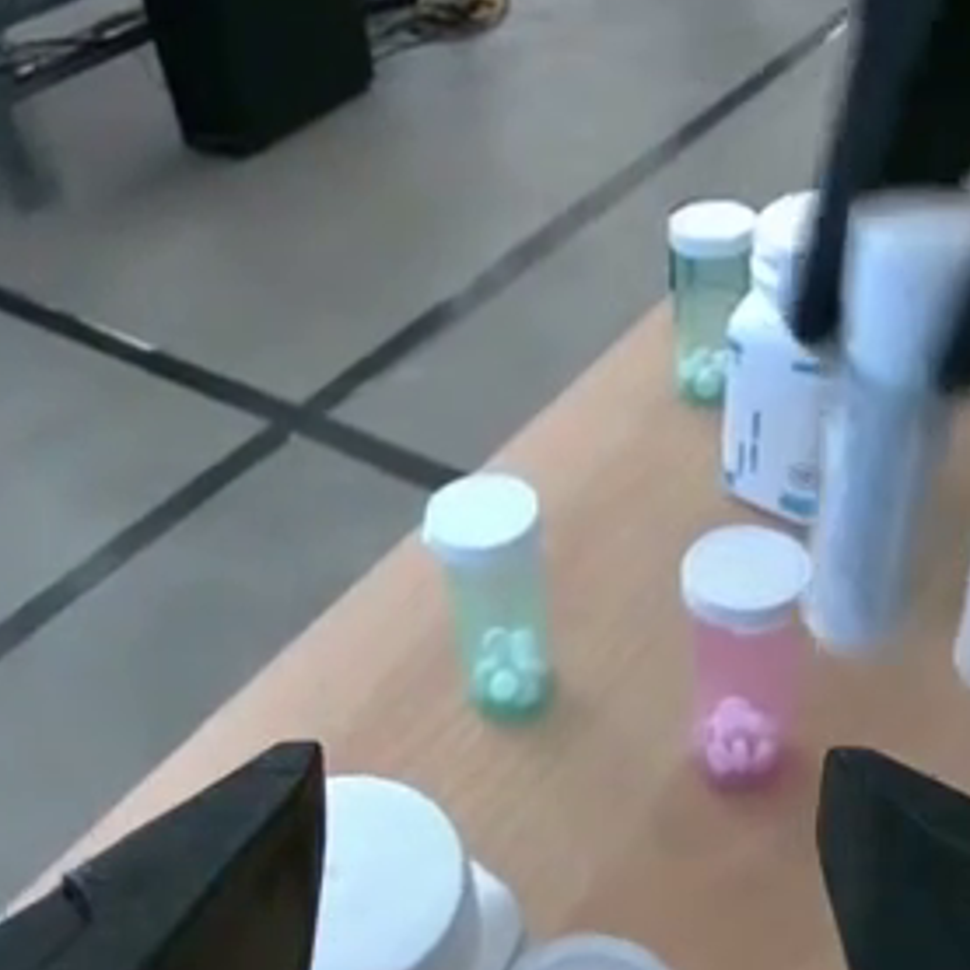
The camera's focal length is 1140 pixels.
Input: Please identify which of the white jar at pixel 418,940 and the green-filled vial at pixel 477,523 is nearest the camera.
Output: white jar
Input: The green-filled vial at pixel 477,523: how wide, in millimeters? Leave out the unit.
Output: 22
